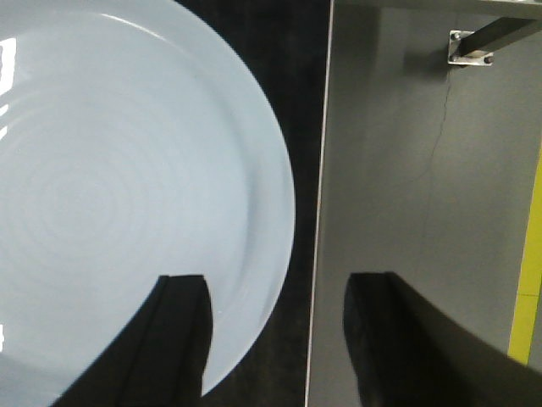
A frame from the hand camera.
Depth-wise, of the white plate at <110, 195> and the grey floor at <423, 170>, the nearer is the white plate.
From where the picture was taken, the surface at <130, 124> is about 0.181 metres away.
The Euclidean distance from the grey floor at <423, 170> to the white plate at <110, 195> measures 0.869 metres.
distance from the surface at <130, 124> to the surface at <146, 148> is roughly 0.012 metres
